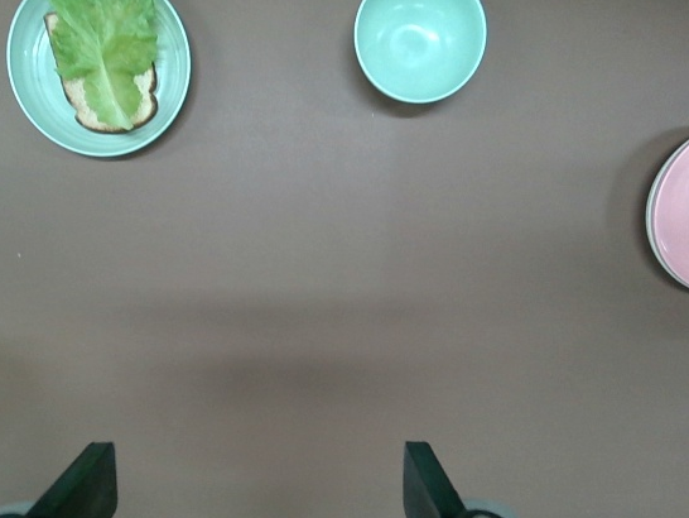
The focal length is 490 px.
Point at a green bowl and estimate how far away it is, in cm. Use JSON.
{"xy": [420, 22], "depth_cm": 53.5}
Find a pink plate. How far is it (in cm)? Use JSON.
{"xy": [670, 193], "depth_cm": 54.2}
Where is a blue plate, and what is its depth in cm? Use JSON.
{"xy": [30, 61], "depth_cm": 54.0}
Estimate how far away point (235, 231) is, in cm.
57.4
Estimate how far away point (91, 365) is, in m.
0.598
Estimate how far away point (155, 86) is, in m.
0.546
